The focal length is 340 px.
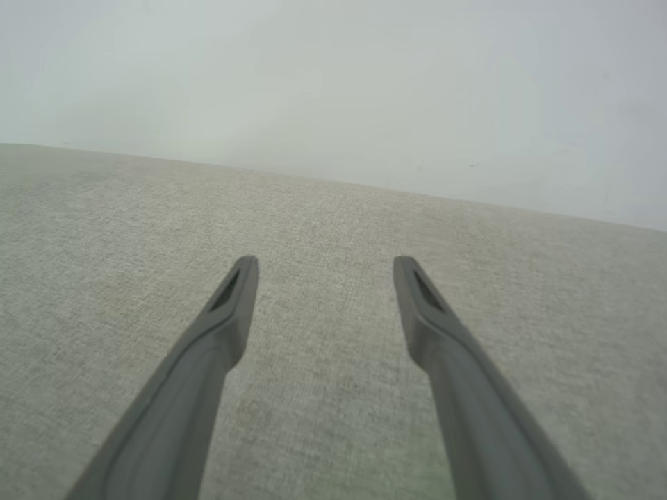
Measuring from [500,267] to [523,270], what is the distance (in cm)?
1.3

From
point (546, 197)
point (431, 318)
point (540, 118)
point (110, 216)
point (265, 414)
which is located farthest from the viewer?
point (546, 197)

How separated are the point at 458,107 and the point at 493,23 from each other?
0.094 m

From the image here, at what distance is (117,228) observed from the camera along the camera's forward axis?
0.214m

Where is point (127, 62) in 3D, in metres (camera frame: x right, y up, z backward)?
(-0.329, 0.299, -0.513)

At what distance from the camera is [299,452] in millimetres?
107

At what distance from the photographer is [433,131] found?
0.448 metres

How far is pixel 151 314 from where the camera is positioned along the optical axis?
5.96 inches

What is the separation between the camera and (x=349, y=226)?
0.768 ft

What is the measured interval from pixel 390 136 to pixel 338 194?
220 millimetres

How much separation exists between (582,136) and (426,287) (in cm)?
44.2

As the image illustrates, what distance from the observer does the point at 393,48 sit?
412mm

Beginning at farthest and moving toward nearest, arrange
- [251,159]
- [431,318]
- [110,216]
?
[251,159]
[110,216]
[431,318]

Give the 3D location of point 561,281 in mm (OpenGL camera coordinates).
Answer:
(127, -18, -191)

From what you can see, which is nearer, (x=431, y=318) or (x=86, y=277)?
(x=431, y=318)

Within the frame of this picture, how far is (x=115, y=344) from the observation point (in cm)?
13.7

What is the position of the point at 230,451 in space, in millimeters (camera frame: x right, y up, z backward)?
(-33, -64, -106)

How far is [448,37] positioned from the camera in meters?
0.391

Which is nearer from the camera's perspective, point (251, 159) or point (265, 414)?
point (265, 414)

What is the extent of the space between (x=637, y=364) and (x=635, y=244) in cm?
14.5

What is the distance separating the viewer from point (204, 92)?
1.652 ft

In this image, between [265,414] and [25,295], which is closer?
[265,414]

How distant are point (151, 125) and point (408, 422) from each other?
2.036ft
